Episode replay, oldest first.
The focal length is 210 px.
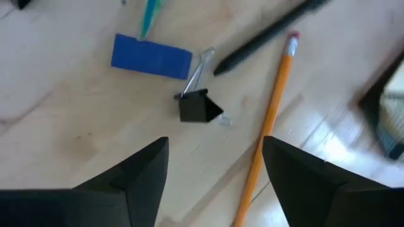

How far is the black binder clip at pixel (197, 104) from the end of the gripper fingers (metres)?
0.033
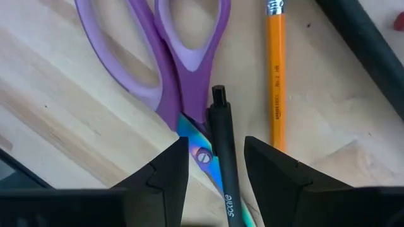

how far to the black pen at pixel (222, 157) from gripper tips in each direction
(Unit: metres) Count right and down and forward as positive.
[0.001, 0.007, 0.002]
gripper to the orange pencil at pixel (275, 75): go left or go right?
right
